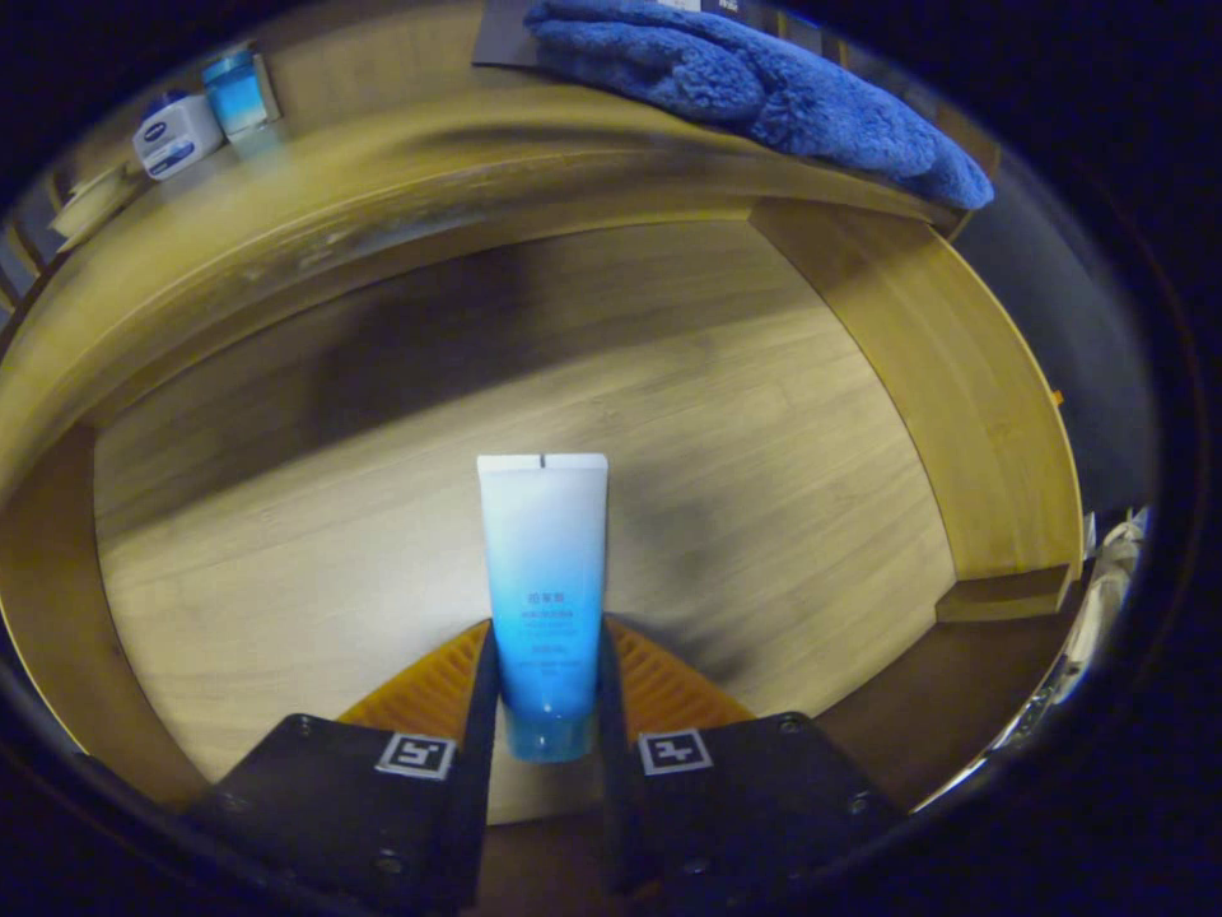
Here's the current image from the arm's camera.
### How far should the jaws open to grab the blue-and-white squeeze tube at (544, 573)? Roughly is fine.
Approximately 3 cm.

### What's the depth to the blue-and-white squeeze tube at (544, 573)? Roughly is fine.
Approximately 12 cm.

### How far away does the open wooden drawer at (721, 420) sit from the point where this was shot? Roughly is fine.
Approximately 18 cm.

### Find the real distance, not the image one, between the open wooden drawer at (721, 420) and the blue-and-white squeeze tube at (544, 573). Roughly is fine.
Approximately 12 cm.

